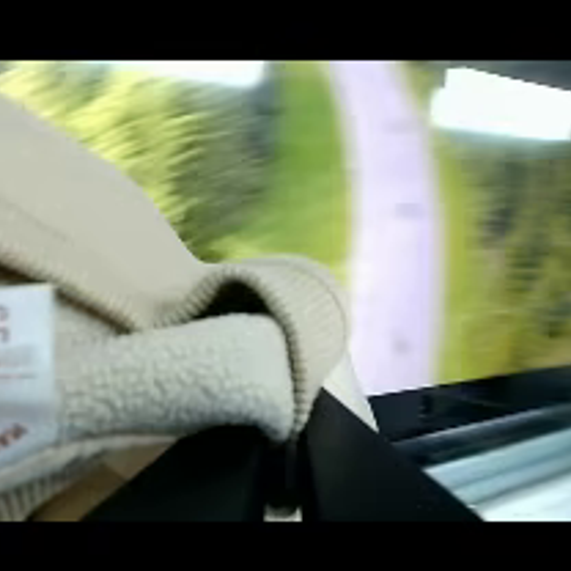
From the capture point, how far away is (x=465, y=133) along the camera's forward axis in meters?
0.47

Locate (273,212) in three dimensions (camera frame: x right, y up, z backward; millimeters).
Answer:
(-7, 42, -386)

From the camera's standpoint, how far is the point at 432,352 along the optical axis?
1.543 feet

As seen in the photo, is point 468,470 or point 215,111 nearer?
point 215,111

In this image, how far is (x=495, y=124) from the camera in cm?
48.9

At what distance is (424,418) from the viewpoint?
472mm

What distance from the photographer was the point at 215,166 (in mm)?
364

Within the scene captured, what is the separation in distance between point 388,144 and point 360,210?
4.8 centimetres

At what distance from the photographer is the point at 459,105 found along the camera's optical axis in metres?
0.47

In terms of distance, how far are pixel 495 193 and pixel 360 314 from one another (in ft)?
0.50

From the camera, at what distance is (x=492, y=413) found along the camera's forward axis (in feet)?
1.69

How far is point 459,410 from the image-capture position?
0.49 m

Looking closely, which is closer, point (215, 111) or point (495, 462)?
point (215, 111)

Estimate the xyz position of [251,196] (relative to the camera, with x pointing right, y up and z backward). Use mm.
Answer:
(-20, 51, -377)

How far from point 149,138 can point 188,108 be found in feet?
0.09

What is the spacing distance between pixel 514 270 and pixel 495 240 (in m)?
0.03

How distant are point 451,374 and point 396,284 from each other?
0.285 ft

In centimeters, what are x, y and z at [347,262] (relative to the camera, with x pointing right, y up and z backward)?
(3.9, 1.5, -42.1)

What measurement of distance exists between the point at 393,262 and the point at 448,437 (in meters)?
0.14

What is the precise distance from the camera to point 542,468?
548mm
